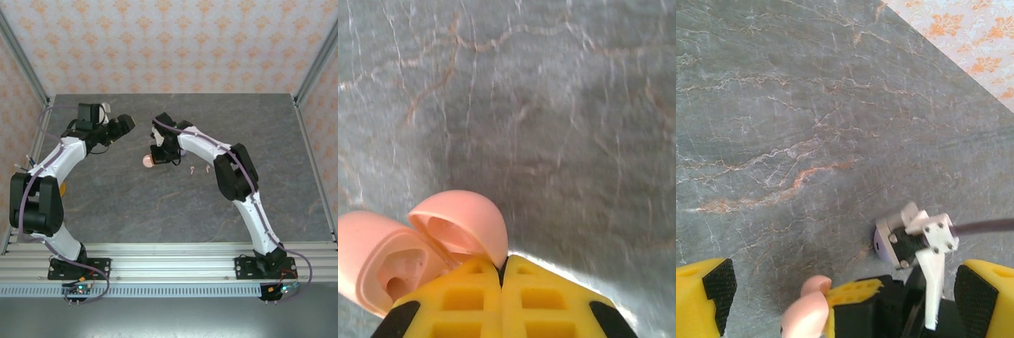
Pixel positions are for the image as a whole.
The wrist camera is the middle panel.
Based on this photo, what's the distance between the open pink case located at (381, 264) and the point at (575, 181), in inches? roughly 2.4 inches
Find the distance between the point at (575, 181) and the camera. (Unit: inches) roughly 3.6 inches
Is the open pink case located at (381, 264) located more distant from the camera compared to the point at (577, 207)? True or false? false
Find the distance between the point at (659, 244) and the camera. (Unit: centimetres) roughly 8.5 centimetres
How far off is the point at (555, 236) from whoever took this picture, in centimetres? roughly 9.7 centimetres
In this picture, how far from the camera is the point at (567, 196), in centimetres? roughly 9.3 centimetres
